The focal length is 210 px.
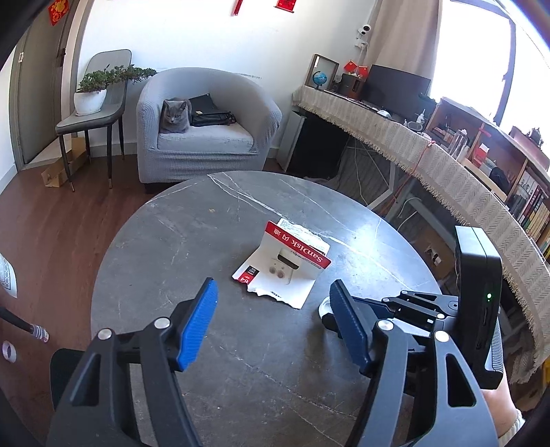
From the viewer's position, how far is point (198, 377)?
124mm

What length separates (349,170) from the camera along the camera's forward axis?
5.269ft

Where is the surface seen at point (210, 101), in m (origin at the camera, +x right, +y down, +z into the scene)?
(-0.395, -0.797, 1.121)

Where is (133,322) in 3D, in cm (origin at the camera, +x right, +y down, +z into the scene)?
(-11.8, 8.0, 13.7)

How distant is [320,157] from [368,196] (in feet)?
1.578

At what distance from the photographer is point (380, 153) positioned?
87.4cm

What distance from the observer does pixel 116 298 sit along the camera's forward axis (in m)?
0.144

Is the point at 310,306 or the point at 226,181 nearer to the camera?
the point at 310,306

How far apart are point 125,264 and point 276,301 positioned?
158 mm

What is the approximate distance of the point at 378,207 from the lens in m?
1.148

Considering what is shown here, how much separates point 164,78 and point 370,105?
1451 mm

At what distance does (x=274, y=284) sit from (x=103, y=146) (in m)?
1.703

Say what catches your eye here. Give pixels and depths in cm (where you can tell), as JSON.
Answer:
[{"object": "package", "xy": [286, 272], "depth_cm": 22.6}, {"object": "grey cat", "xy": [176, 116], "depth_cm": 74.1}, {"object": "long cloth-covered desk", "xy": [413, 148], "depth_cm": 70.7}, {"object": "grey armchair", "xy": [207, 145], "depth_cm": 89.8}, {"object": "lid", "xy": [323, 308], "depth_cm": 20.1}, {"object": "potted plant", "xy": [91, 97]}]

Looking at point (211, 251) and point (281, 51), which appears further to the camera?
point (281, 51)

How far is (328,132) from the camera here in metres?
1.448

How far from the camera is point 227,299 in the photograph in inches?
7.25

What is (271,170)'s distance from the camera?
1.581 metres

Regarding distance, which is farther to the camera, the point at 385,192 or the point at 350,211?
the point at 385,192
